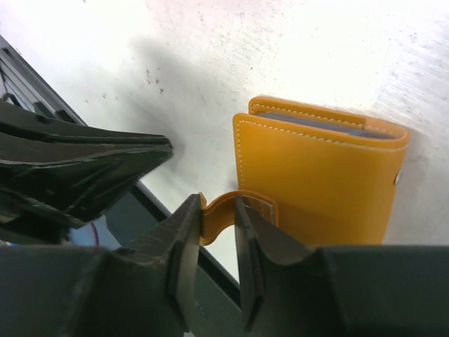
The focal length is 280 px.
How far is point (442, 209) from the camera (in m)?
0.104
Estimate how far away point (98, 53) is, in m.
0.247
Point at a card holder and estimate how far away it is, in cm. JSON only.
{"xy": [325, 165], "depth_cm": 11.0}
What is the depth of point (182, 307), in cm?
8.5
